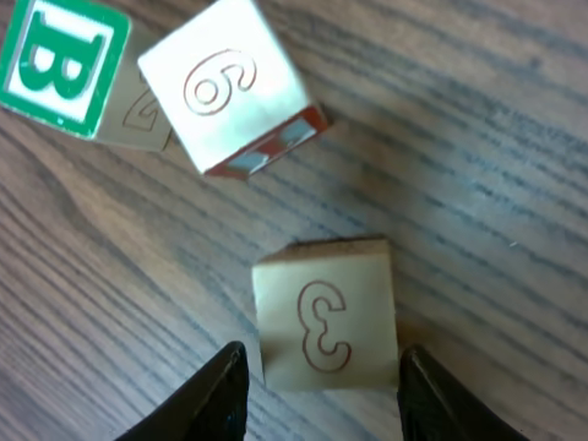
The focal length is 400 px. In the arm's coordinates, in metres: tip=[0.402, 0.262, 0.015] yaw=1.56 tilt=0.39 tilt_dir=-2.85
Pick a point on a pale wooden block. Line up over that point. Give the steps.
Pale wooden block: at (70, 83)
Going straight down, the gripper lands at: (320, 364)
Gap right in the picture ≈ -0.058 m
Gap up in the picture ≈ 0.065 m
Picture right, in the arm's axes = (cos(yaw), sin(yaw)) = (cos(1.56), sin(1.56)) = (0.011, 1.000)
Picture up, in the arm's axes = (-sin(yaw), cos(yaw)) = (-1.000, 0.011)
Move = gap right × picture right + gap up × picture up = -0.058 × (0.011, 1.000) + 0.065 × (-1.000, 0.011) = (-0.066, -0.057) m
Target = tip + move = (0.402, 0.262) + (-0.066, -0.057) = (0.336, 0.205) m
Distance to move = √((-0.066)² + (-0.057)²) = 0.087 m
Lined up to begin with (within 0.02 m)? 0.087 ≥ 0.02, so no
